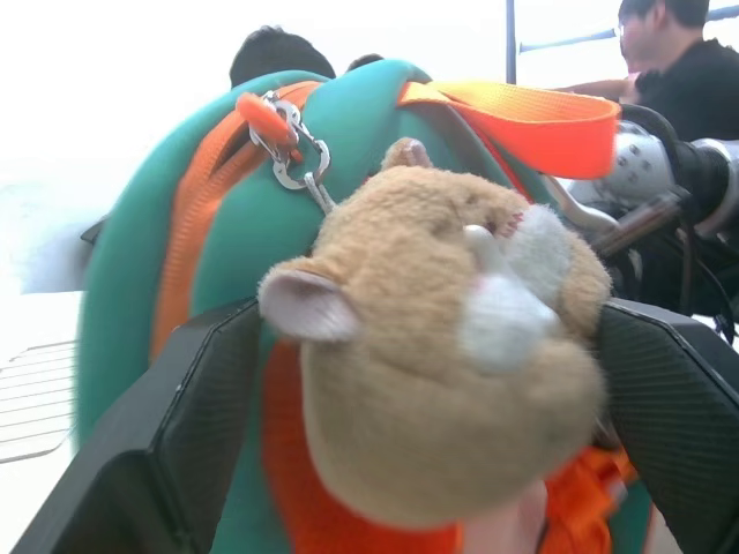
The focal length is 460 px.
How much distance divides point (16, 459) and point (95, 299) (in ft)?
1.250

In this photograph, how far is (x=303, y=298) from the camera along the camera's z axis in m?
0.082

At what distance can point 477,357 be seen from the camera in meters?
0.076

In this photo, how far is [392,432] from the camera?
7.5 cm

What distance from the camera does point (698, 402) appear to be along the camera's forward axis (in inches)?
2.59

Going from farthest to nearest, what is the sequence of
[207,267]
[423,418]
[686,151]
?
[686,151], [207,267], [423,418]

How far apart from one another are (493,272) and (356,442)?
4.1 centimetres

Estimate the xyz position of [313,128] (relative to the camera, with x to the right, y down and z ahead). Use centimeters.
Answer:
(-1.5, -4.0, 12.1)

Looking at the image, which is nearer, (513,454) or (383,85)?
(513,454)

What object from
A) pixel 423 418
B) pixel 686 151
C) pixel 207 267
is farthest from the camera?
pixel 686 151

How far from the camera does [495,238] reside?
0.096m

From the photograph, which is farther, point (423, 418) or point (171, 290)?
point (171, 290)

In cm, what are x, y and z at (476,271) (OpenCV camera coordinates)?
(2.1, -0.1, 8.8)

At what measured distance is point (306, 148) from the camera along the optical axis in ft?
0.380

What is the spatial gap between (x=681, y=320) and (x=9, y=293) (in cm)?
92.3

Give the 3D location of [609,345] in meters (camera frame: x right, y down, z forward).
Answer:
(0.047, 0.013, 0.088)

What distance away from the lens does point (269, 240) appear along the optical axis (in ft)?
0.343

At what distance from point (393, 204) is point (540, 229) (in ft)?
0.107

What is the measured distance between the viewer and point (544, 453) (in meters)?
0.079

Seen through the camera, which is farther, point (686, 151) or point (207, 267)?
point (686, 151)

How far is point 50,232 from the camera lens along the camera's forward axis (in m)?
0.801

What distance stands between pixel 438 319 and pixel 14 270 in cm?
89.7
